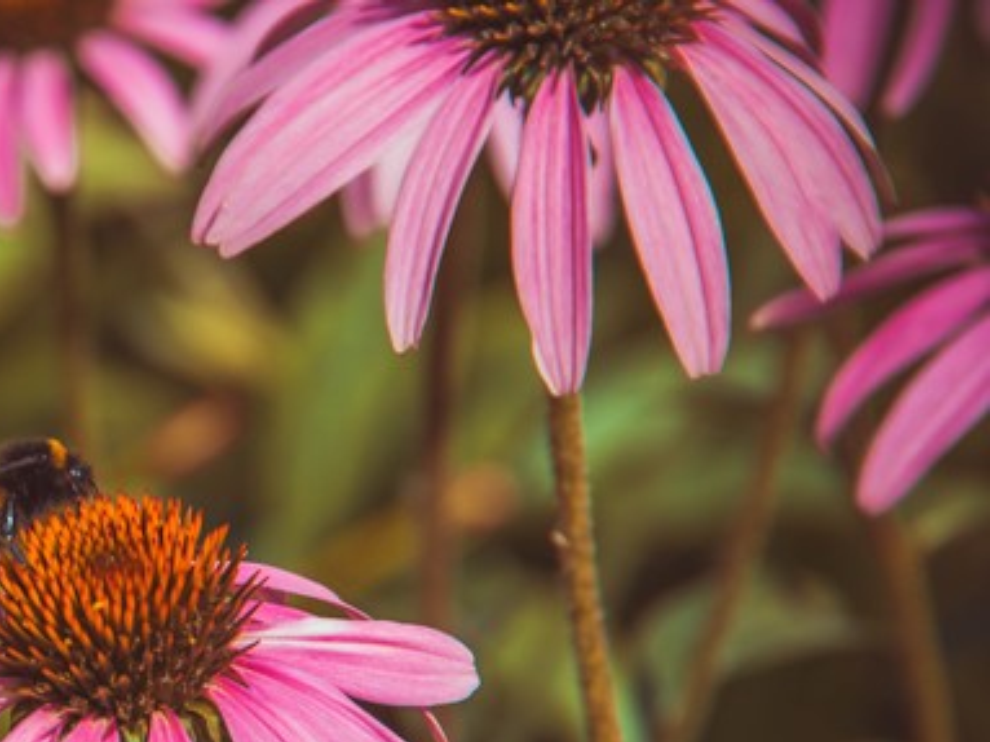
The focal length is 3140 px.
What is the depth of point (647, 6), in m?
0.390
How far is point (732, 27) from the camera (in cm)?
39.1
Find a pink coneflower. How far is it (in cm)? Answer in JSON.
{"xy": [138, 709], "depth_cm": 36.9}
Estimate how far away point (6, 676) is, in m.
0.378
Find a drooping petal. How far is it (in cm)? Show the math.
Location: (554, 236)
Endpoints: (551, 76), (559, 394)
Size in pixels = sqrt((559 - 551)^2 + (394 - 76)^2) = 318 px
True size: about 3.7 cm
Distance from the camera = focal length * true size / size in pixels = 3140 * 3.7 / 318 = 36.5 cm
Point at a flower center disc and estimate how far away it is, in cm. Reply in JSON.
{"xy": [117, 611], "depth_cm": 37.0}
